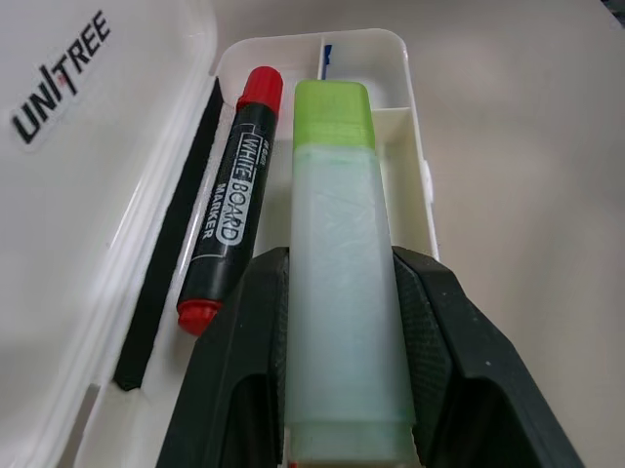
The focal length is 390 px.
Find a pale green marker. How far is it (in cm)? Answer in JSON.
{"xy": [350, 413], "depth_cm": 7.0}
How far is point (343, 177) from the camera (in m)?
0.10
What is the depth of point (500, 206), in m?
0.14
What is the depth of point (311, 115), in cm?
11.4
